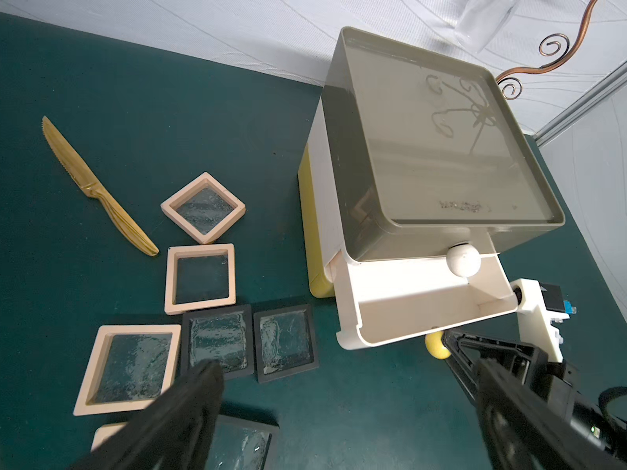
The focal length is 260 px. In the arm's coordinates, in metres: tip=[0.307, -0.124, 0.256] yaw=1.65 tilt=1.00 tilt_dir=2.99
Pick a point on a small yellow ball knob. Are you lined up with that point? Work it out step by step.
Small yellow ball knob: pixel (435, 347)
Where the gripper would land if lowered straight down: (277, 380)
Error right in the image ≈ 0.143 m
Error up in the image ≈ 0.027 m
Image right, in the arm's axes = (cos(yaw), sin(yaw)) = (cos(1.65), sin(1.65)) = (-0.079, 0.997)
Image up, in the arm's axes = (-sin(yaw), cos(yaw)) = (-0.997, -0.079)
Move = error right × image right + error up × image up = 0.143 × (-0.079, 0.997) + 0.027 × (-0.997, -0.079) = (-0.038, 0.140) m
Target = tip + move = (0.307, -0.124) + (-0.038, 0.140) = (0.269, 0.016) m
Length of the move = √((-0.038)² + 0.140²) = 0.145 m
Lined up (within 0.02 m)? 0.145 ≥ 0.02, so no
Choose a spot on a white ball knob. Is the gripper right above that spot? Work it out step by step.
White ball knob: pixel (463, 261)
Where the gripper would land if lowered straight down: (277, 380)
Error right in the image ≈ 0.125 m
Error up in the image ≈ 0.082 m
Image right, in the arm's axes = (cos(yaw), sin(yaw)) = (cos(1.65), sin(1.65)) = (-0.079, 0.997)
Image up, in the arm's axes = (-sin(yaw), cos(yaw)) = (-0.997, -0.079)
Move = error right × image right + error up × image up = 0.125 × (-0.079, 0.997) + 0.082 × (-0.997, -0.079) = (-0.092, 0.118) m
Target = tip + move = (0.307, -0.124) + (-0.092, 0.118) = (0.215, -0.006) m
Length of the move = √((-0.092)² + 0.118²) = 0.150 m
Lined up (within 0.02 m)? 0.150 ≥ 0.02, so no
